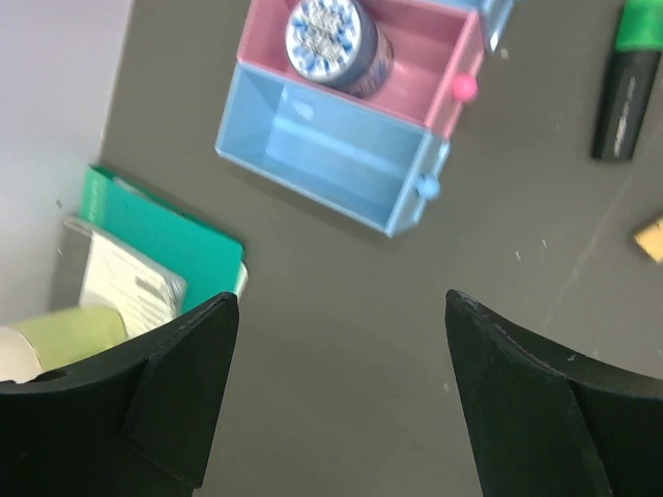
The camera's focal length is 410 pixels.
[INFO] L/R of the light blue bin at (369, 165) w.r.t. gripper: right
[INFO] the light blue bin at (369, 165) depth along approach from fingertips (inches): 8.1
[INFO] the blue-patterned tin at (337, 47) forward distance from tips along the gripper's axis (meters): 0.209
